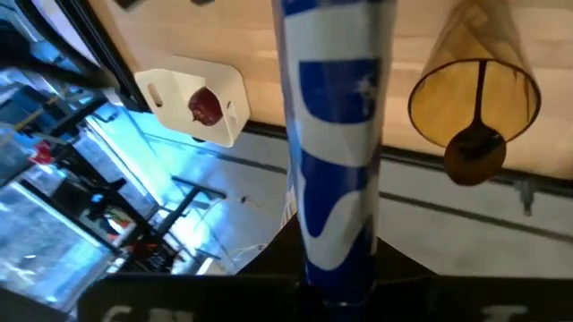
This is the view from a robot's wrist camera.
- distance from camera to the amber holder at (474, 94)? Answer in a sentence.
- The amber holder at (474, 94) sits 0.273 meters from the camera.
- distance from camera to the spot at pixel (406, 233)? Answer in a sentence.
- The spot at pixel (406, 233) sits 2.228 meters from the camera.
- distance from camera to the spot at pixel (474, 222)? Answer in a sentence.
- The spot at pixel (474, 222) sits 1.817 meters from the camera.
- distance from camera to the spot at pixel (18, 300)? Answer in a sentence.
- The spot at pixel (18, 300) sits 2.980 meters from the camera.
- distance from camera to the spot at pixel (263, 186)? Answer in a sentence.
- The spot at pixel (263, 186) sits 2.576 meters from the camera.
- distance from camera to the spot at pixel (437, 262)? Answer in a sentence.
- The spot at pixel (437, 262) sits 2.358 meters from the camera.
